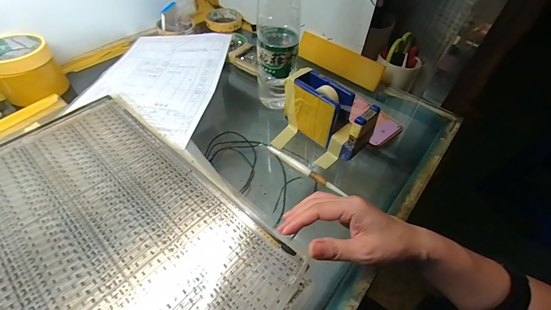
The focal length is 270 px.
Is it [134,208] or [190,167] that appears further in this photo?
[190,167]

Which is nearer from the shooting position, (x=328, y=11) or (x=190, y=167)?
(x=190, y=167)

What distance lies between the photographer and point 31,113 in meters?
0.439

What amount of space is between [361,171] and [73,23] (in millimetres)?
659

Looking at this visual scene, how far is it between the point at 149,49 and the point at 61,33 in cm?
14.7

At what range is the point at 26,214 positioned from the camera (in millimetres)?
326

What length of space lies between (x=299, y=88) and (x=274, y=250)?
0.719 feet

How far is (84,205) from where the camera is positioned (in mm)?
333

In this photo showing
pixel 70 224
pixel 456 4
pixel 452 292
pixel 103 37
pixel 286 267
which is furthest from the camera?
pixel 103 37

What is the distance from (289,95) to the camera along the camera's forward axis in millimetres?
400

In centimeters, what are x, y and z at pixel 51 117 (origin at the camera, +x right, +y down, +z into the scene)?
(-35.2, -5.9, 44.0)

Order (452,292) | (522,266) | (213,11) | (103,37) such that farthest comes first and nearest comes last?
1. (522,266)
2. (213,11)
3. (103,37)
4. (452,292)

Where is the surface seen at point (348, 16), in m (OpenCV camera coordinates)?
(0.135, -0.252, 0.483)

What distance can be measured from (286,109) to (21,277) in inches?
14.29

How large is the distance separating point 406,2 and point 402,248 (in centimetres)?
47.7

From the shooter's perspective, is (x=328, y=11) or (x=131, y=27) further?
(x=131, y=27)

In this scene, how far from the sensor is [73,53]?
546mm

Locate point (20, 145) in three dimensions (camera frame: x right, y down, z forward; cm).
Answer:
(-35.9, -1.3, 39.5)

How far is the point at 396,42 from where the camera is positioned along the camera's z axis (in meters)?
0.507

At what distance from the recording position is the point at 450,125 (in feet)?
1.490

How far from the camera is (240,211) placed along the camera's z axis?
32.9 cm

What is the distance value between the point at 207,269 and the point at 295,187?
0.992 ft

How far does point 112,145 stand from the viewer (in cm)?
39.7
